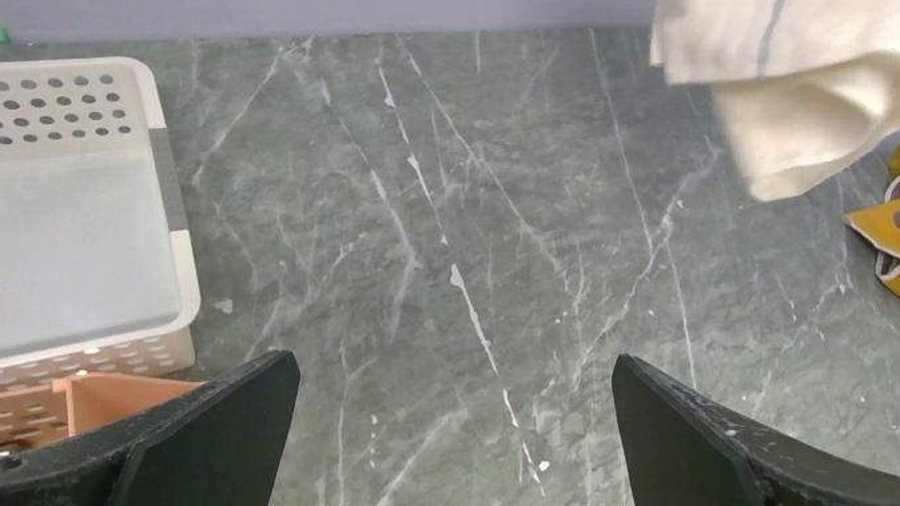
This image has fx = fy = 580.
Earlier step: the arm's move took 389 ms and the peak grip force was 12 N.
Query: How far must the jaws travel forward to reach the level of the off-white towel near (807, 72)? Give it in cm.
Result: 21.8 cm
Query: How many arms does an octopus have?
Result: An octopus has eight arms.
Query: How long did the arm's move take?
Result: 389 ms.
Query: Which way is the off-white towel near (807, 72) from the fingertips, left or right, and how far? Give it in cm.
Result: right: 18.8 cm
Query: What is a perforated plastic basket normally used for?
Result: Holding and organising small items.
Query: What is the depth gap between the gripper fingertips and the white perforated basket near (32, 226), along the approach direction only? Give it in cm.
Result: 20.6 cm
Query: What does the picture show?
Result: Two dark gripper fingers reach over a grey marble-patterned surface with a white basket on the left, an orange container below it, a cream cloth at the upper right and a yellow item at the right edge.
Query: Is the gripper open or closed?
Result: The gripper is open, with its two fingers wide apart.
